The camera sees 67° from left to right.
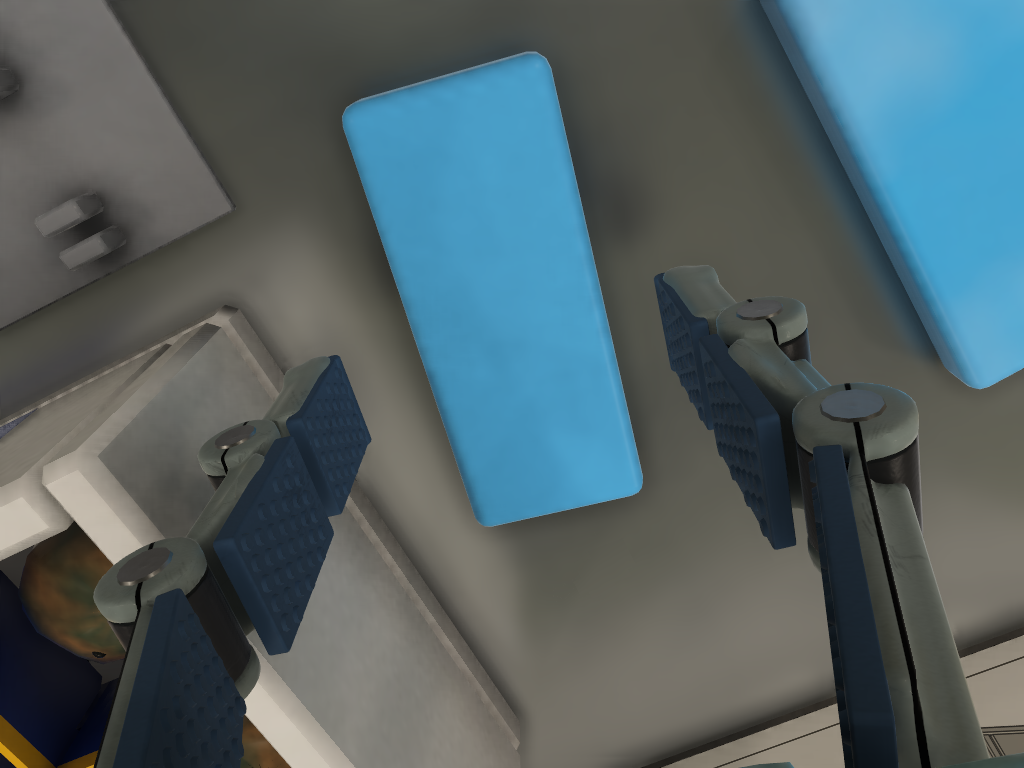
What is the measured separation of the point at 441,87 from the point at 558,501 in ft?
0.416

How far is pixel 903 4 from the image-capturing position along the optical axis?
0.615 feet

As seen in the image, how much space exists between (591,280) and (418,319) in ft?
0.164

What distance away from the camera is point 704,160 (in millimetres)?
223

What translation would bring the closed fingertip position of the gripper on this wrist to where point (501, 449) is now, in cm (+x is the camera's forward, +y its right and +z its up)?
(6.8, -0.2, -1.8)

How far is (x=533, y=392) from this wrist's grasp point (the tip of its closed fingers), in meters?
0.060

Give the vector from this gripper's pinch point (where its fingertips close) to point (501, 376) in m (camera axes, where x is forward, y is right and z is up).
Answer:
(0.058, -0.002, 0.004)

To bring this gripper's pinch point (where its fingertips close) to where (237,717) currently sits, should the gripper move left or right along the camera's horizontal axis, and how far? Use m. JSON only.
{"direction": "left", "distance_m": 0.039}

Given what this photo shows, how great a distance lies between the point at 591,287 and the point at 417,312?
0.162 feet

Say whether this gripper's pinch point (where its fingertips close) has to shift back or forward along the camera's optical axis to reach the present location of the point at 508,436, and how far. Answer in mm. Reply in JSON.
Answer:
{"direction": "forward", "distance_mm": 66}

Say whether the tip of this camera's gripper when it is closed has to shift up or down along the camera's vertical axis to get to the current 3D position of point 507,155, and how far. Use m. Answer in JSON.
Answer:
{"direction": "up", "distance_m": 0.062}

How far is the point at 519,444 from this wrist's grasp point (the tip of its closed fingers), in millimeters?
69

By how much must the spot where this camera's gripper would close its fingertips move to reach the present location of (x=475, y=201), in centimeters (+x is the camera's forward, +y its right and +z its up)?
(3.7, -0.8, 5.1)

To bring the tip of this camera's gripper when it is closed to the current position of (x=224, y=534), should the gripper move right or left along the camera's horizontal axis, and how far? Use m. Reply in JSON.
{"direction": "left", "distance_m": 0.044}

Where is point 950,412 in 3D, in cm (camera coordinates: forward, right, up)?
(25.7, 14.5, -0.9)

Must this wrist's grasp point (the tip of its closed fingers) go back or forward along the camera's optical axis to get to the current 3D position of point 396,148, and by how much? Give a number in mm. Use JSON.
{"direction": "forward", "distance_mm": 31}

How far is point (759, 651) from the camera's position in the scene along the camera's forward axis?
30.0cm

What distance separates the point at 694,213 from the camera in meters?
0.229

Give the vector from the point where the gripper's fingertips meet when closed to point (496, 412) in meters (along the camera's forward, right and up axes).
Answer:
(0.063, -0.003, -0.006)

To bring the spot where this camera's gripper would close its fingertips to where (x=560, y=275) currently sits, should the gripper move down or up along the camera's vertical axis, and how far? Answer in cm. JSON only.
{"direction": "up", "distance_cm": 3.2}
